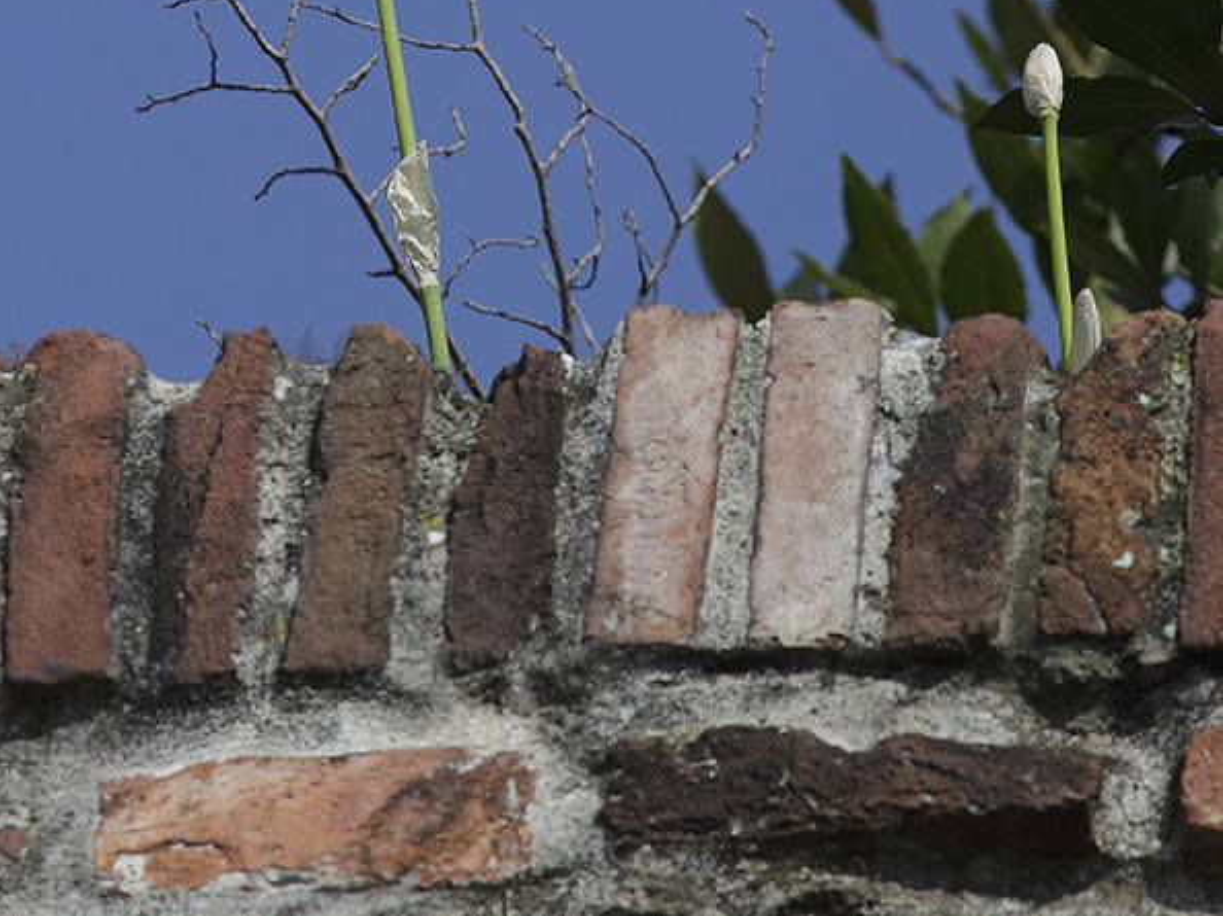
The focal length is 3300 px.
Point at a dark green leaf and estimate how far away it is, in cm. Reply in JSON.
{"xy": [1094, 108], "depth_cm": 159.9}
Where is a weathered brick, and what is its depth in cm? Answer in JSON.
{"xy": [853, 793], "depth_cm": 126.4}
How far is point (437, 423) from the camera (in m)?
1.377
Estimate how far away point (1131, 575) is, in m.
1.277
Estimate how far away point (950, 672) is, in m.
1.289
